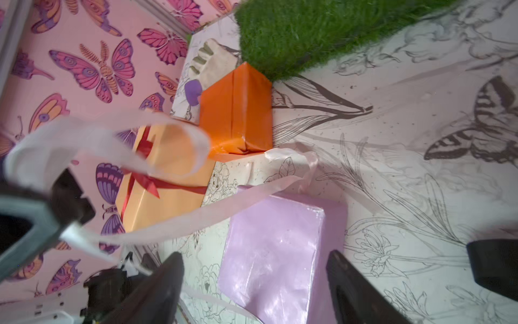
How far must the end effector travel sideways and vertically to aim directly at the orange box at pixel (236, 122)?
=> 31 millimeters to the left and 6 millimeters up
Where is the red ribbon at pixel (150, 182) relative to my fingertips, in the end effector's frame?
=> 197 millimeters to the left, 101 millimeters down and 221 millimeters forward
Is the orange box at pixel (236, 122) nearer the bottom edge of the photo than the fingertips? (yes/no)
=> No
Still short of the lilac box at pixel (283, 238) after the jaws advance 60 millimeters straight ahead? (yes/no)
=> Yes
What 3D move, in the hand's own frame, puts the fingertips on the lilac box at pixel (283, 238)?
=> 31 millimeters to the right, 74 millimeters down and 81 millimeters forward
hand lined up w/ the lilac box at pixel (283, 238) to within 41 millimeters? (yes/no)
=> No
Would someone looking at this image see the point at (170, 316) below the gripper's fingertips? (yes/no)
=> Yes
